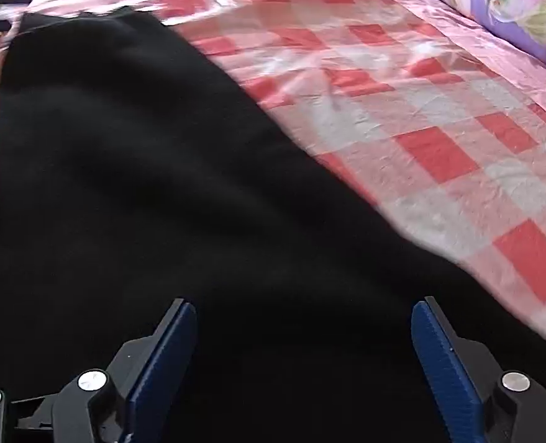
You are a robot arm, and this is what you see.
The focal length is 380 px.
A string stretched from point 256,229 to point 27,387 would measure 144 millimeters.
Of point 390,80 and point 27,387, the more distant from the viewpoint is point 390,80.
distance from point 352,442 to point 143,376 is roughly 100 millimeters
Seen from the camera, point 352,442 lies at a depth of 137 millimeters.
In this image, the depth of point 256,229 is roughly 205 millimeters.
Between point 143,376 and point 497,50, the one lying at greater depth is point 497,50.
